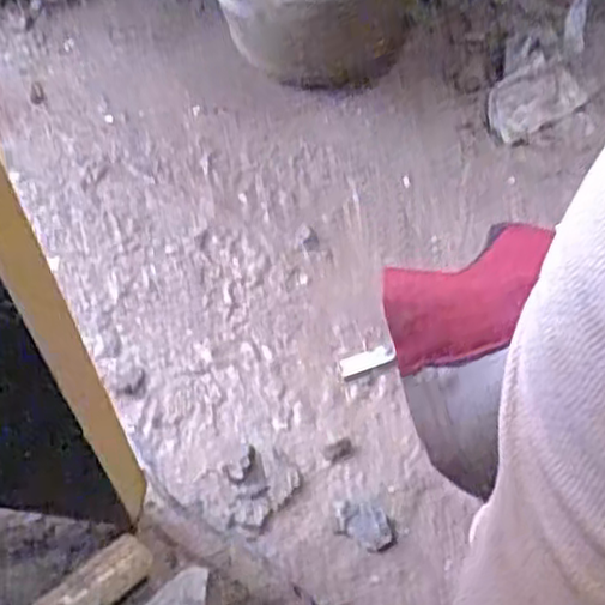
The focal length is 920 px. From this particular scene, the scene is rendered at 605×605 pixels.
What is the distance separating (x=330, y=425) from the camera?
0.755 metres

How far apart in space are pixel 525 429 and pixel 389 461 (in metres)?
0.475

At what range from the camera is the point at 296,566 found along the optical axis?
0.697m

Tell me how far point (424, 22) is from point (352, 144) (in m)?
0.153

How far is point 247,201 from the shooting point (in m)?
0.882

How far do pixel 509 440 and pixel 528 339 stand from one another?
0.103 feet

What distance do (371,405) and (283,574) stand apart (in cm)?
15.5

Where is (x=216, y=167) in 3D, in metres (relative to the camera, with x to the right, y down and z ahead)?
(-0.083, -0.130, 0.885)

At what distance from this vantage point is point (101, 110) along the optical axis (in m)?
0.969

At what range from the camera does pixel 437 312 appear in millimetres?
344

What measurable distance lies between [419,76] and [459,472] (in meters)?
0.686

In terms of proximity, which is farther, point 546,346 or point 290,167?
point 290,167

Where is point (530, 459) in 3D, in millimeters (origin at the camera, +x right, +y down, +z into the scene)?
(66, 45, 265)

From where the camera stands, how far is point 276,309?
0.823m

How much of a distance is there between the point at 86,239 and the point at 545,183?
1.467ft

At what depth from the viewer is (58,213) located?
2.910 feet

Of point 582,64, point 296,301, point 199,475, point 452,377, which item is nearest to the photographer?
point 452,377

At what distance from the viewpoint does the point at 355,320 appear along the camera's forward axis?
0.801 meters

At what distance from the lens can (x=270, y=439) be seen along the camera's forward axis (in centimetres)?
75.5

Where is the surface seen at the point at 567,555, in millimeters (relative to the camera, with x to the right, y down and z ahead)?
(73, 69, 252)

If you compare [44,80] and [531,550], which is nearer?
[531,550]

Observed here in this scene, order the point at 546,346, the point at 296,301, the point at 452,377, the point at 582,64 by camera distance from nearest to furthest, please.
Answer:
1. the point at 546,346
2. the point at 452,377
3. the point at 296,301
4. the point at 582,64

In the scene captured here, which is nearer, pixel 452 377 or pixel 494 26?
pixel 452 377
